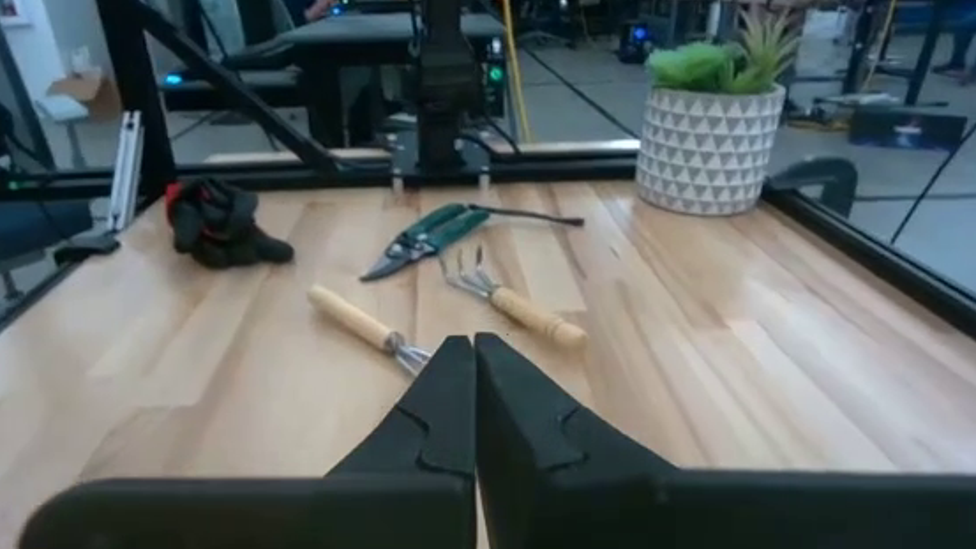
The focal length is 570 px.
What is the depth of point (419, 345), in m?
0.416
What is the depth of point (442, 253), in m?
0.550
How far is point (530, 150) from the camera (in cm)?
78.1
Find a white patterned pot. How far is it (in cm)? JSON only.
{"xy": [710, 131], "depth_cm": 56.6}
